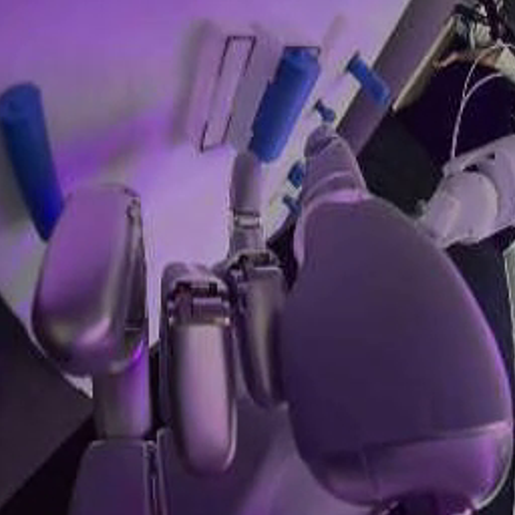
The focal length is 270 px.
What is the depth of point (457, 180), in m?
0.34
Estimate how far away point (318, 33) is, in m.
0.17
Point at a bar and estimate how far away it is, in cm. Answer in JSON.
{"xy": [282, 103], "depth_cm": 14.2}
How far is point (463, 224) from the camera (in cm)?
33.2
